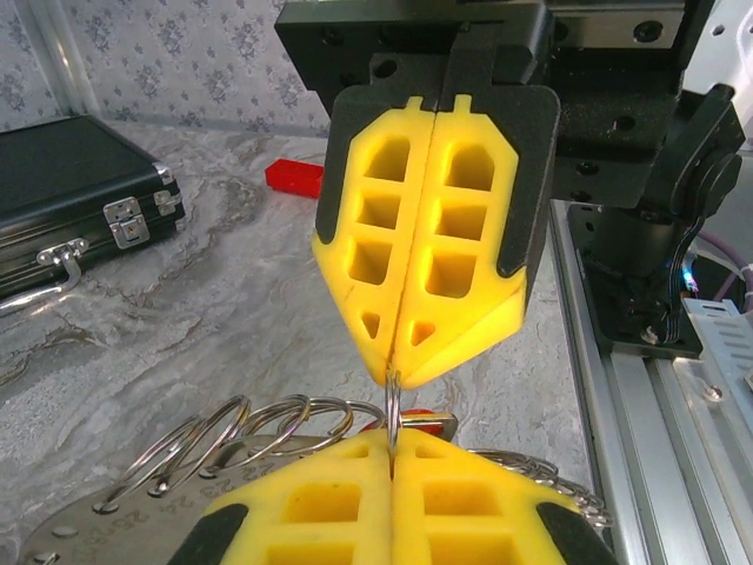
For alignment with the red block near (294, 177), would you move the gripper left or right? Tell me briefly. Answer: Should be left.
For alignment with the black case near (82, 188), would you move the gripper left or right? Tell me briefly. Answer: Should be left.
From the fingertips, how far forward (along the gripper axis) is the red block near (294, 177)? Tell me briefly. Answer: Estimated 418 millimetres.
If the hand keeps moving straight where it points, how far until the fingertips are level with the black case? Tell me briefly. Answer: Looks like 286 millimetres.
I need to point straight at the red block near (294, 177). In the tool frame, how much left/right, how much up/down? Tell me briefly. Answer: Go 99 millimetres left and 37 millimetres down.
